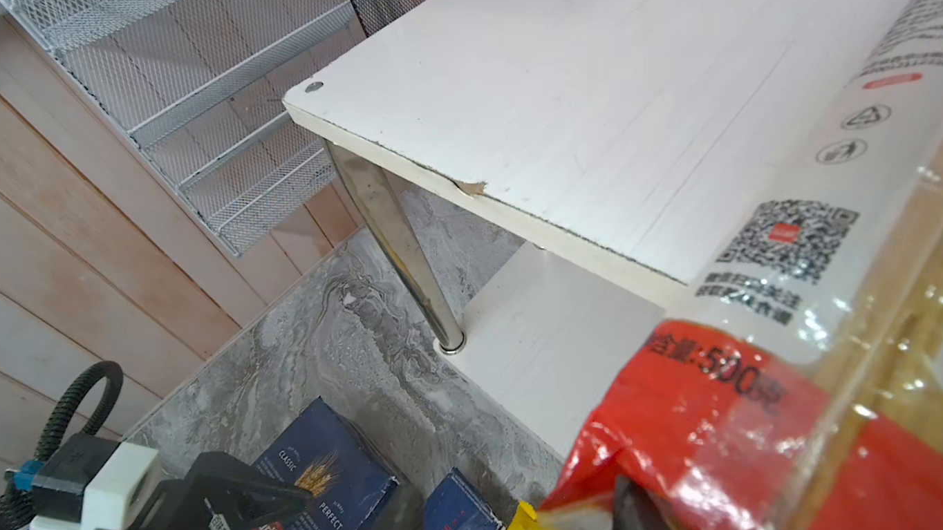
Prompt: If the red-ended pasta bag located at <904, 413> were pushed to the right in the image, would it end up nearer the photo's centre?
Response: no

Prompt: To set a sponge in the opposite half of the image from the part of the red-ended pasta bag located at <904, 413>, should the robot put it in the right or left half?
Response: left

